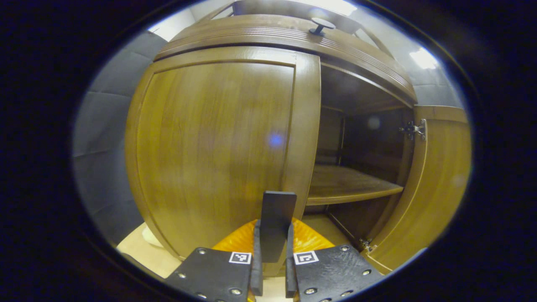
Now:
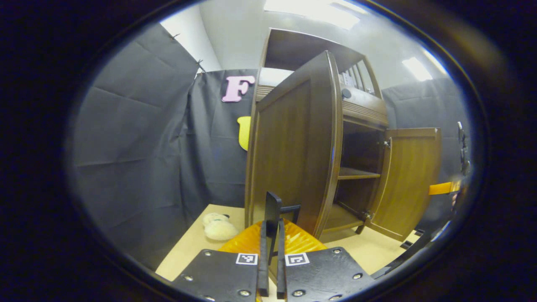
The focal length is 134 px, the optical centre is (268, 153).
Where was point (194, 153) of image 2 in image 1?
hidden
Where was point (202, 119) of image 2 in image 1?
hidden
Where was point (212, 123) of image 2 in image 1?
hidden
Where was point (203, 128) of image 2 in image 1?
hidden
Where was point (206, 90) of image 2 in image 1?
hidden
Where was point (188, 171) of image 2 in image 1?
hidden
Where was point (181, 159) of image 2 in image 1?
hidden
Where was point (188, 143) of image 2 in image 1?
hidden
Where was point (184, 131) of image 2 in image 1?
hidden
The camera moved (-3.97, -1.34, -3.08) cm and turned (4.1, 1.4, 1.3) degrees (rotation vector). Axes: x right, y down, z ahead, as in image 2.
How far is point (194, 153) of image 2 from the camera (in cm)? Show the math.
Same point in image 1: hidden, so can't triangulate
Depth by eye: about 82.0 cm
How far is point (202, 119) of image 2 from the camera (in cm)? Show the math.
Same point in image 1: hidden, so can't triangulate
Depth by eye: about 84.2 cm
